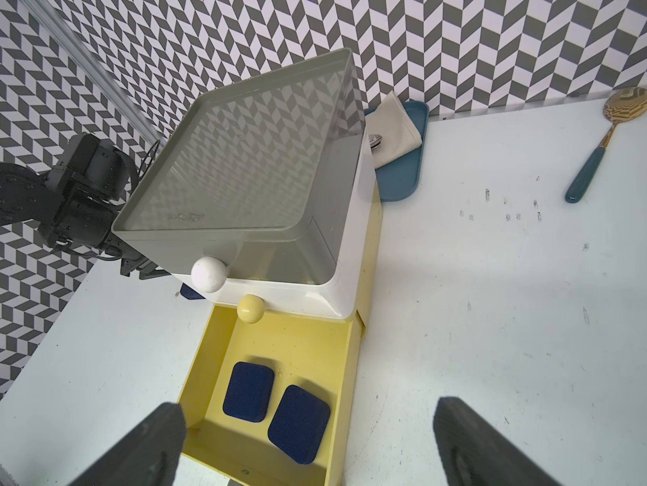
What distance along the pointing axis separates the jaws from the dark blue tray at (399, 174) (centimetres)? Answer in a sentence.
The forward distance from the fingertips along the approach axis to the dark blue tray at (399, 174) is 37 cm.

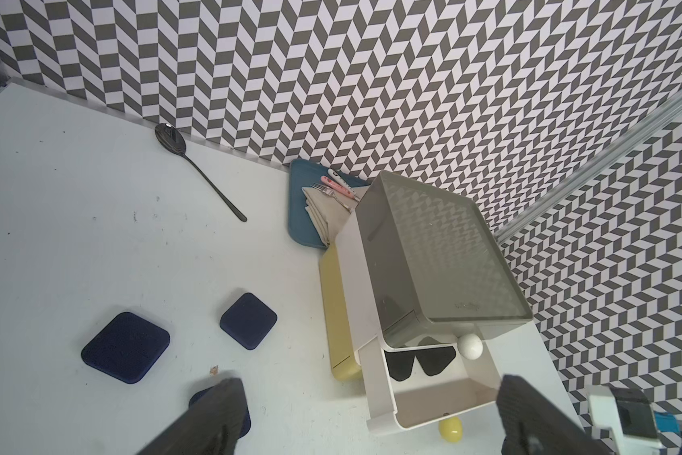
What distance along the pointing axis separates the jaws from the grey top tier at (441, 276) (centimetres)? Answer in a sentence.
The forward distance from the fingertips along the approach axis to the grey top tier at (441, 276) is 20 cm.

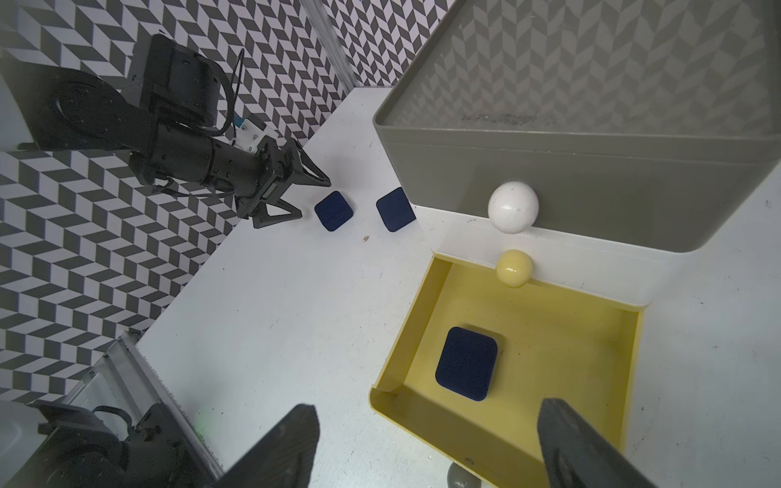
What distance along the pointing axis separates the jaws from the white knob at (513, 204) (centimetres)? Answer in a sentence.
The forward distance from the fingertips along the approach axis to the white knob at (513, 204) is 9 cm.

